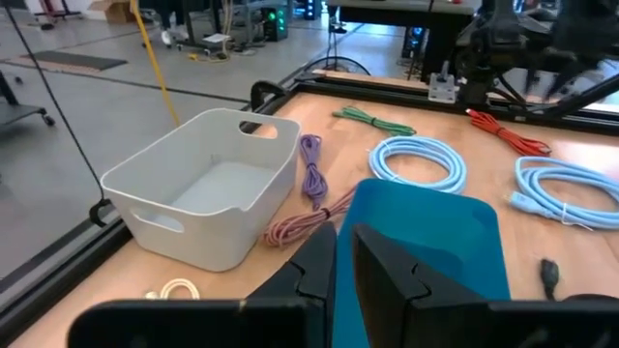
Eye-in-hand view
In the real scene, the teal box at x=435, y=242 and point x=430, y=281 are separated by 0.289 m, point to point.
Measured from the camera, point x=252, y=144 is 0.427 m away.
Of point x=547, y=256 and point x=63, y=209, the camera is closer to point x=547, y=256.
The depth of the teal box at x=435, y=242 is 0.329 m.
Given point x=470, y=29 and point x=384, y=162, the farther one from the lens is point x=470, y=29.
In this photo, of point x=220, y=190 and point x=430, y=281, the one closer to the camera is point x=430, y=281.
